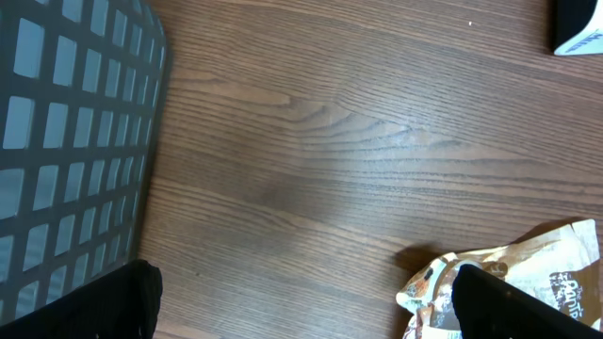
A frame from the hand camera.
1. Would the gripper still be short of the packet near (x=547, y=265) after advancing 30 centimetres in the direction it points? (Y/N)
N
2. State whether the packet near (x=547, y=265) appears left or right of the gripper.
Right.
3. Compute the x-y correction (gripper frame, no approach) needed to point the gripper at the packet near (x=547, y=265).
Right by 24.5 centimetres / down by 14.5 centimetres.
